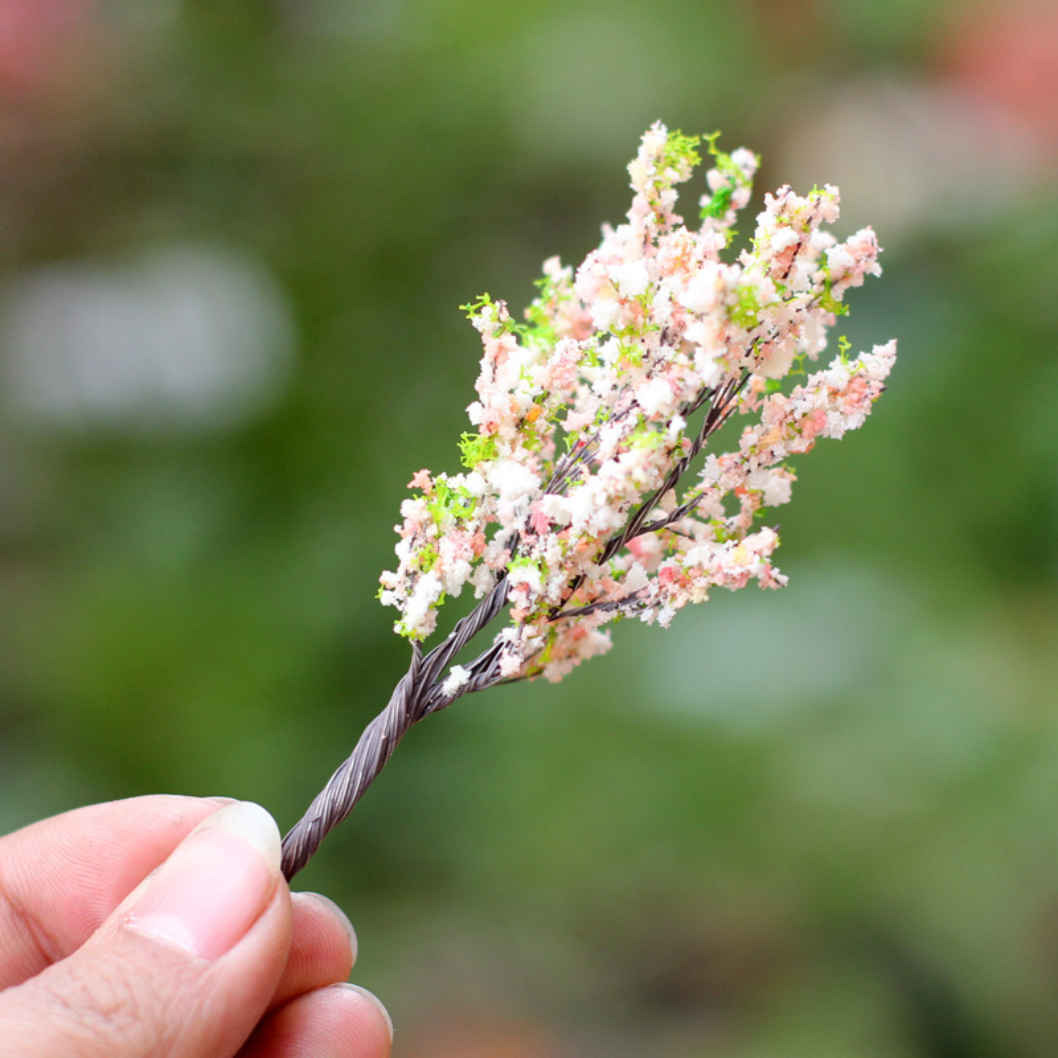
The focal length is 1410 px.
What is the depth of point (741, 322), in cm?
12.5
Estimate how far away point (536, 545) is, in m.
0.133
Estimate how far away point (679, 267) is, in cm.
13.1
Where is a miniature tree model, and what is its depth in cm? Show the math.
Position in the image: (622, 442)
Edges: (283, 865), (828, 188)
Span in pixels = sqrt((828 - 283)**2 + (865 - 188)**2) = 869 px
Real span ~ 8.3 cm
Depth = focal length * real span / span in pixels = 1410 * 8.3 / 869 = 13.5 cm
